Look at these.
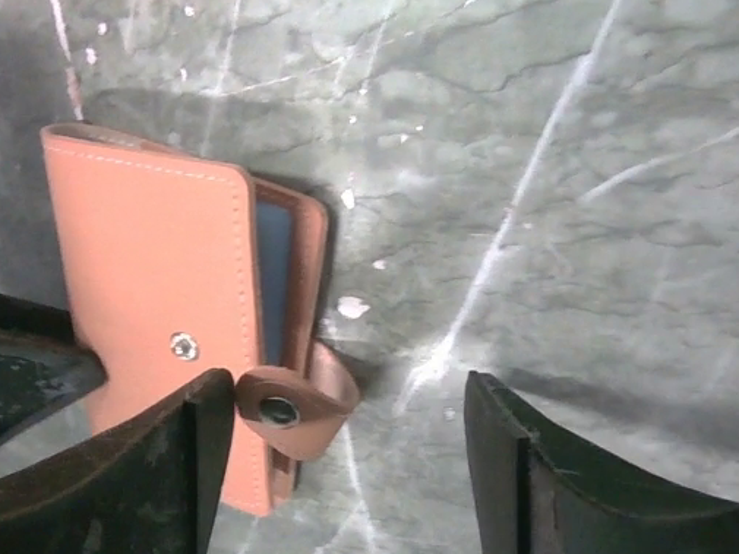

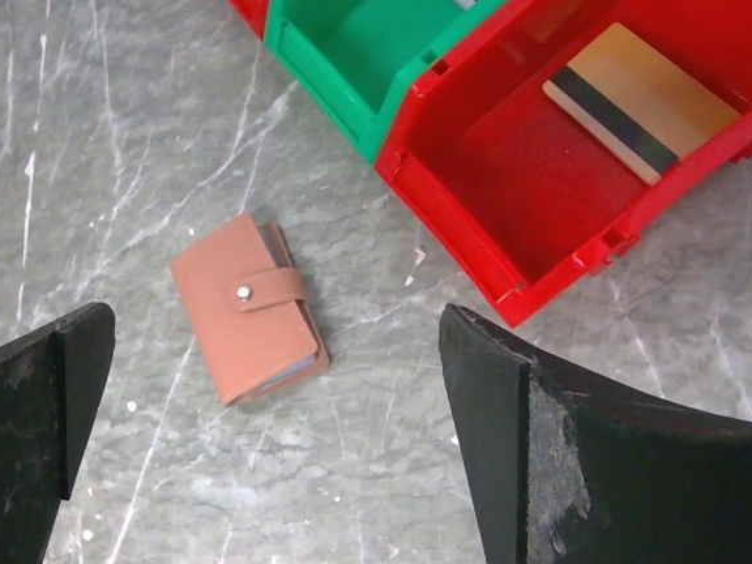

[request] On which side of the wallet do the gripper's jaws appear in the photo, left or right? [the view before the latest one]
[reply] right
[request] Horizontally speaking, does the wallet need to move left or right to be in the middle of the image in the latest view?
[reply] right
